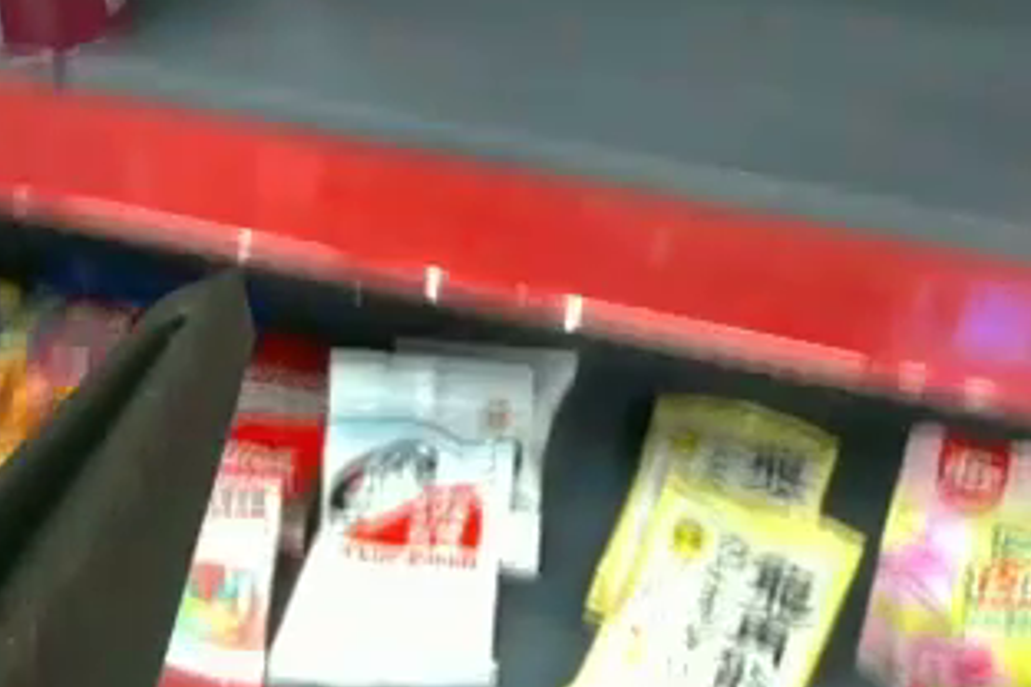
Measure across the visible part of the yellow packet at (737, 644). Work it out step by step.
True size ≈ 11.6 cm
Opposite edges: (633, 597), (810, 677)
Size in pixels = √((810 − 633)² + (677 − 597)²) = 194 px
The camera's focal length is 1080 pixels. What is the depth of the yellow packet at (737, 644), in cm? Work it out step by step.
Depth = focal length × true size / size in pixels = 1080 × 11.6 / 194 = 64.6 cm
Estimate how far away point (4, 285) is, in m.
0.880
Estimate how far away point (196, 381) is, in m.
0.109
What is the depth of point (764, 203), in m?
0.314
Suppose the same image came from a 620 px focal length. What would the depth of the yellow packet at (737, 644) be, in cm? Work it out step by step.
Depth = focal length × true size / size in pixels = 620 × 11.6 / 194 = 37.1 cm
